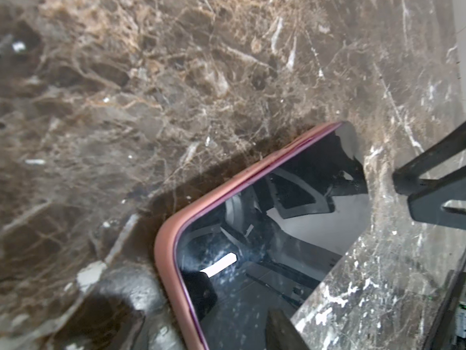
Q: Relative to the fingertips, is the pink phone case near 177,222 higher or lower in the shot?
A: higher
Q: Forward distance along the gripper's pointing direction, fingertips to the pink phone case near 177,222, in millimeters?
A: 18
